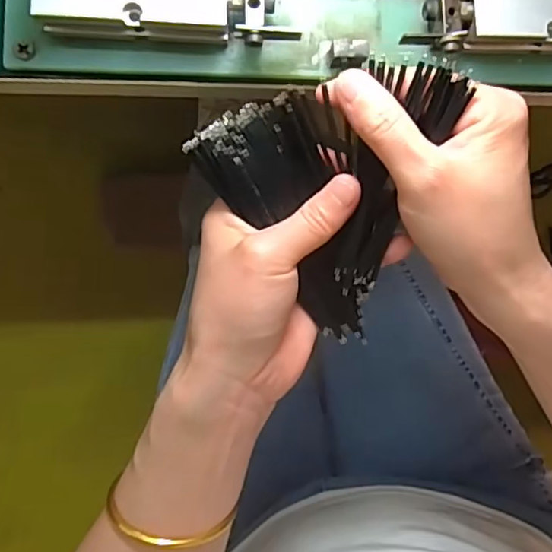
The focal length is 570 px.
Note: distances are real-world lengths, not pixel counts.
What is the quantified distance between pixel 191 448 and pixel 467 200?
6.08 inches

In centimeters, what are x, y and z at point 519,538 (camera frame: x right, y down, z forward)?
(16.7, 17.7, 39.8)

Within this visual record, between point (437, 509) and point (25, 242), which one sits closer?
point (437, 509)

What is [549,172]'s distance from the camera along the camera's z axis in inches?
24.31

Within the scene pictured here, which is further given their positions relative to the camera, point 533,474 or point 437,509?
point 533,474

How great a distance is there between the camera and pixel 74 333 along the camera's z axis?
39.38 inches

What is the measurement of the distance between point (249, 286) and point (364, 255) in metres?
0.053

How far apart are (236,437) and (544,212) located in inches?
36.31

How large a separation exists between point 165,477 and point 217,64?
0.579 ft

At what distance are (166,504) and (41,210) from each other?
2.734 feet

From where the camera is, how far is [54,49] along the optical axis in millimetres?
235

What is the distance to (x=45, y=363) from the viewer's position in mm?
989

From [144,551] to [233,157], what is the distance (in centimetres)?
17.1

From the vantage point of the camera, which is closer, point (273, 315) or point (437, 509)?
point (273, 315)

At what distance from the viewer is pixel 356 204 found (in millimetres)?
238

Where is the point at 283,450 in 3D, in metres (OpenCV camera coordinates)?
(0.009, 0.149, 0.517)

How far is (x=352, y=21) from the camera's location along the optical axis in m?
0.238

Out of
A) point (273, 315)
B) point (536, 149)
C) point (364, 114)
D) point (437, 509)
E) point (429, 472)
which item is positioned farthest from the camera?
point (536, 149)

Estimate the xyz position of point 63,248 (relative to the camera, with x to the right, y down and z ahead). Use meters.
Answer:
(-0.355, -0.051, 0.996)

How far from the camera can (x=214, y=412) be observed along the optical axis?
253mm

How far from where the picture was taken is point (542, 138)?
89.4 cm

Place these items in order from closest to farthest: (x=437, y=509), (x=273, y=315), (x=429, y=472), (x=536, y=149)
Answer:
(x=273, y=315) → (x=437, y=509) → (x=429, y=472) → (x=536, y=149)

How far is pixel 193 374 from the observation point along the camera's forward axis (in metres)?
0.248
